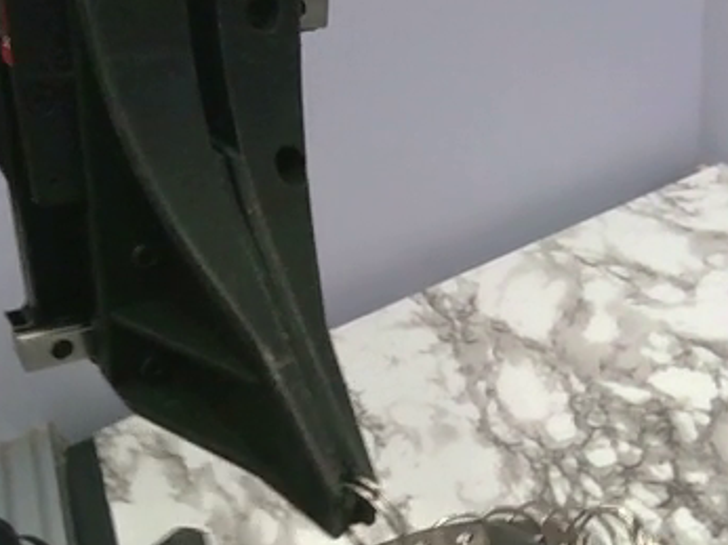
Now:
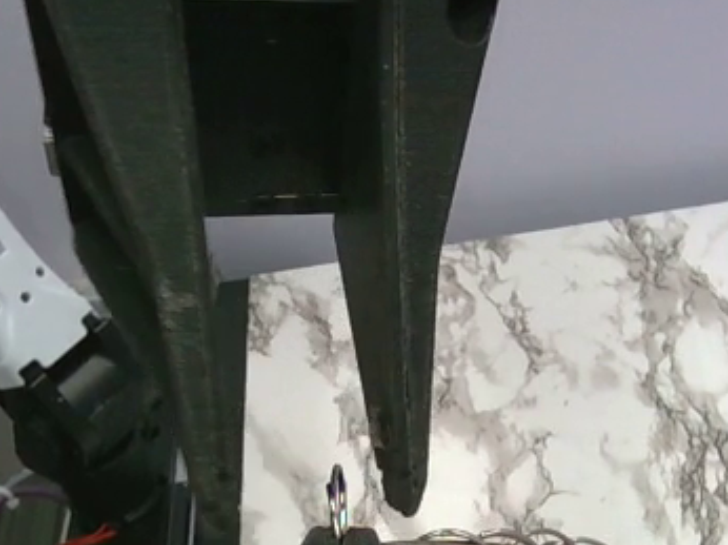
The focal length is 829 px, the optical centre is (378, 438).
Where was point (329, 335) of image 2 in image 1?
[184, 467]
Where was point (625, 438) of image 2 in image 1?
[477, 480]
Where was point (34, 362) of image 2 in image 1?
out of view
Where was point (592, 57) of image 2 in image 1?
[351, 163]
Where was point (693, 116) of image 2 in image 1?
[453, 192]
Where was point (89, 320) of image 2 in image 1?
out of view
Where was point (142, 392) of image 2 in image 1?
out of view
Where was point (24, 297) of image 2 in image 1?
out of view
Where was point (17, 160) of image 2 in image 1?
out of view
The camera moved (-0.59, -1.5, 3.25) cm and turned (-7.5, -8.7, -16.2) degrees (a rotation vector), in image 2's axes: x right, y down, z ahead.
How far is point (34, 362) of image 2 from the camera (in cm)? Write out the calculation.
Match in image 1: out of view, so can't triangulate
Estimated depth ≈ 46.0 cm
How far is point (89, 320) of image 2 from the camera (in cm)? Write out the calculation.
Match in image 1: out of view, so can't triangulate
Estimated depth ≈ 48.3 cm
